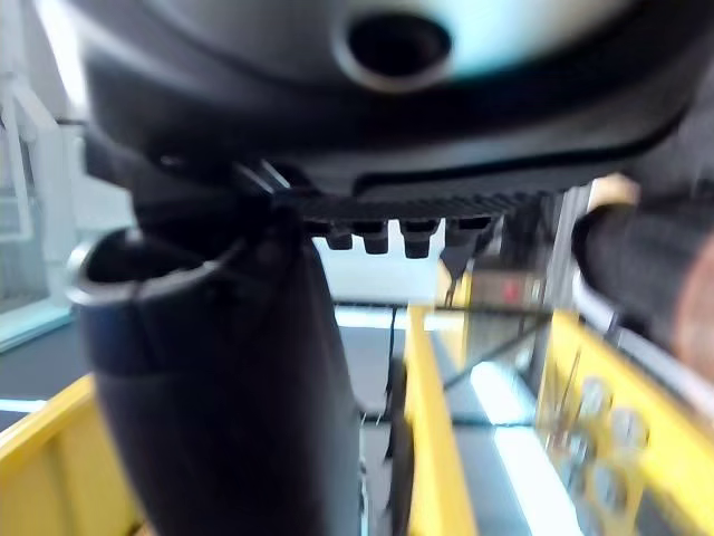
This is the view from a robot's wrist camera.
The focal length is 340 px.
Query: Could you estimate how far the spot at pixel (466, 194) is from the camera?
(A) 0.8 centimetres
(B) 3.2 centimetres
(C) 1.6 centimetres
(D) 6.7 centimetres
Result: (D) 6.7 centimetres
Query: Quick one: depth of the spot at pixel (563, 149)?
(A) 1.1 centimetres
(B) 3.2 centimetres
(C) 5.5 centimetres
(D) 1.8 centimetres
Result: (C) 5.5 centimetres
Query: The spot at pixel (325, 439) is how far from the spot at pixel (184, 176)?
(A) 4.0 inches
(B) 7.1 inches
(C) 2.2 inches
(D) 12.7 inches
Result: (C) 2.2 inches
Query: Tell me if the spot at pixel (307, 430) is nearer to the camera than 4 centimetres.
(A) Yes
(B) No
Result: (B) No
